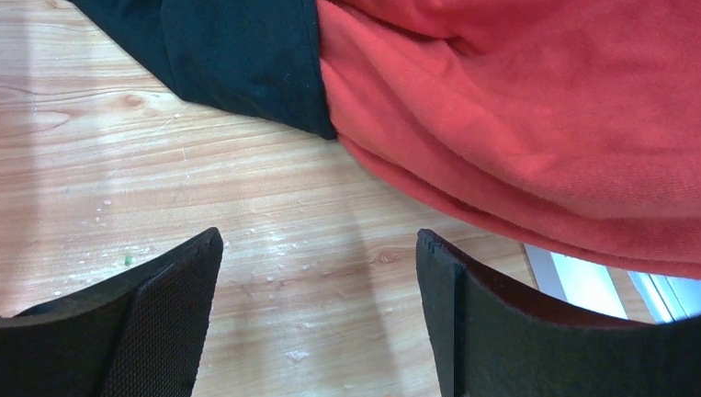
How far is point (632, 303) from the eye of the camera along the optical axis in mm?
224

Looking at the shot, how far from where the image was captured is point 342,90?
0.17 m

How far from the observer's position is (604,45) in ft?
0.57

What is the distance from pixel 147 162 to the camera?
196 millimetres

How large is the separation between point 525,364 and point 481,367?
0.02 m

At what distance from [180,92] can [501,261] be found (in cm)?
19.9

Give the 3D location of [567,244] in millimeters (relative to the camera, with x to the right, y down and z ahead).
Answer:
(72, 15, 134)

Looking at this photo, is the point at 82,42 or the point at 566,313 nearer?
the point at 566,313

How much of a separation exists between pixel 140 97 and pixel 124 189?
2.17 inches

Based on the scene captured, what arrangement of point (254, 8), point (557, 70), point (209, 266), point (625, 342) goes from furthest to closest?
point (557, 70) → point (254, 8) → point (209, 266) → point (625, 342)

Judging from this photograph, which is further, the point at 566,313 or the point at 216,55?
the point at 216,55

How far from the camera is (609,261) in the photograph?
0.13 meters

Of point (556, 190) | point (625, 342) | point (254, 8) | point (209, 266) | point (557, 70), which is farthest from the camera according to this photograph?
point (557, 70)

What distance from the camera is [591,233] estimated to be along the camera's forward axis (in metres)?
0.12

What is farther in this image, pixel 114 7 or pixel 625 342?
pixel 114 7

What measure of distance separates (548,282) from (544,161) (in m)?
0.13

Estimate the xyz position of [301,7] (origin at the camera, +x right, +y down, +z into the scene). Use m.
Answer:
(-0.020, -0.080, 0.162)

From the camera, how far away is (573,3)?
0.19 metres

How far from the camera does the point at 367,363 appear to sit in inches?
7.24

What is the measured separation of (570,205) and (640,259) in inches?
1.22

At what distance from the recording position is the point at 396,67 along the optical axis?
139 millimetres

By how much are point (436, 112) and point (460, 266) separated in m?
0.05

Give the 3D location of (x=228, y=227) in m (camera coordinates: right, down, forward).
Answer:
(-0.061, 0.014, 0.193)
